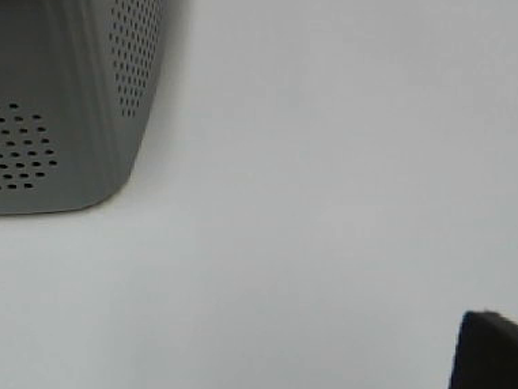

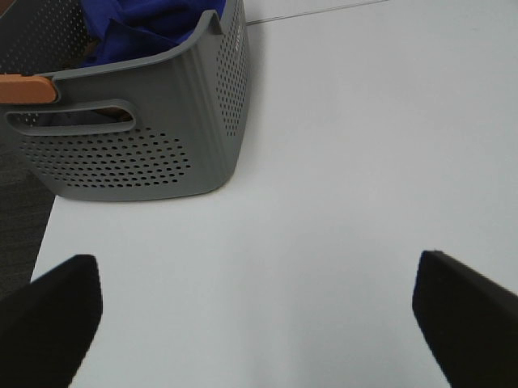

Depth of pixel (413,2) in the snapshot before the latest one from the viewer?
I'd estimate 60.4 cm.
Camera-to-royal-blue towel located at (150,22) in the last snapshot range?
Looks like 57.6 cm.
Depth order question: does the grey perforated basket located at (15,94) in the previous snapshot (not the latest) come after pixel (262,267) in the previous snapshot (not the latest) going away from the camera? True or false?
false
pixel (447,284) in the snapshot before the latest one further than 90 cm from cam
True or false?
false
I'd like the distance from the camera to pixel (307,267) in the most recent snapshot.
That's 38.9 cm.
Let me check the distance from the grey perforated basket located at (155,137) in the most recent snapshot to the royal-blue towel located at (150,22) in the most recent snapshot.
Roughly 27.6 cm in a straight line.
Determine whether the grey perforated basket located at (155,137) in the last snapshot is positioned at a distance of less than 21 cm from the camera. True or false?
false
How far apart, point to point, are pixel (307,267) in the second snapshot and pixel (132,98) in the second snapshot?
The distance is about 22.4 cm.
